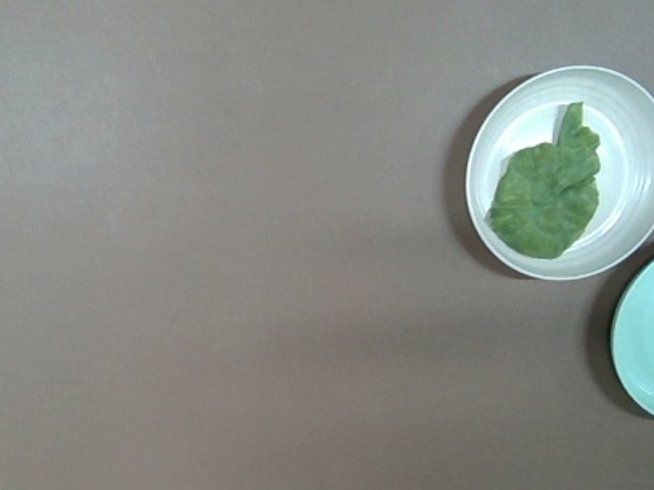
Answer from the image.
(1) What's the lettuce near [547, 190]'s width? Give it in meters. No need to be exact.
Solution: That'd be about 0.12 m.
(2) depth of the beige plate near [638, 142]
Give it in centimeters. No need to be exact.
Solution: 58 cm from the camera.
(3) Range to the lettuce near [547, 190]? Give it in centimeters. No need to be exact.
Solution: Looks like 59 cm.
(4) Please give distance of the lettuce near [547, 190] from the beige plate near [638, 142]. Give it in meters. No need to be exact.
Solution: The distance is about 0.10 m.
